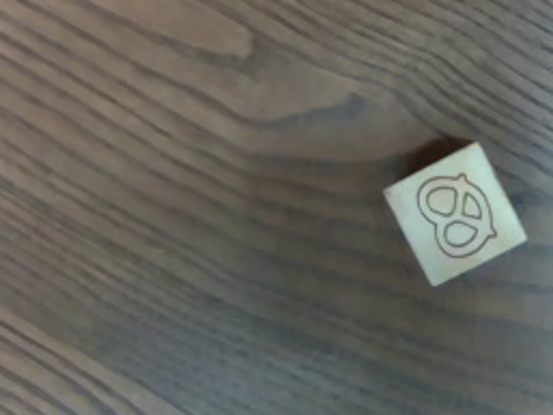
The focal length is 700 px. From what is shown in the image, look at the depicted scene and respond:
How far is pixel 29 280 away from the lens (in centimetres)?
25.5

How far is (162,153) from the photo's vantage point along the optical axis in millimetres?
238

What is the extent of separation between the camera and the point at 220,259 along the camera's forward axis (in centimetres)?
23.6

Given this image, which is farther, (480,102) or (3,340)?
(3,340)

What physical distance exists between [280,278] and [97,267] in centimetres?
6.3

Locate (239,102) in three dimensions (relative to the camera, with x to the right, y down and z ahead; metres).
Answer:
(-0.011, -0.034, 0.230)

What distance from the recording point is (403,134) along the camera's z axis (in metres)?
0.22

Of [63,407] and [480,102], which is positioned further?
[63,407]

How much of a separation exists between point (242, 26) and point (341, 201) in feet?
0.21

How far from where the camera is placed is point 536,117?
0.674 ft

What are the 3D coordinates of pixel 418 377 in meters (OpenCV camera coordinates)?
(0.046, 0.055, 0.222)

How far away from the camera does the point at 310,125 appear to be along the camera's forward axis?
0.22m

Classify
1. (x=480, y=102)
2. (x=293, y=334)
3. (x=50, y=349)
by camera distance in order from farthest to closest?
(x=50, y=349) → (x=293, y=334) → (x=480, y=102)

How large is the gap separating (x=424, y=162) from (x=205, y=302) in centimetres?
8.6

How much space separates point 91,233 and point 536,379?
0.506 feet

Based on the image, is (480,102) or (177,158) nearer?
(480,102)

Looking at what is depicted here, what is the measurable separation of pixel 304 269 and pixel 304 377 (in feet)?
0.12

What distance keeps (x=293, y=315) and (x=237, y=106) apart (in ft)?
0.23

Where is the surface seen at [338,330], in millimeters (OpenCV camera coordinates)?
(21, 40, 227)

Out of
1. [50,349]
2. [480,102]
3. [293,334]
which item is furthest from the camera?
[50,349]

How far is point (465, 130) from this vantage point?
0.694ft

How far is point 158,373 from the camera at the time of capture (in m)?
0.24

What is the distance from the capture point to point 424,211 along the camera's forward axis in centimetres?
18.7
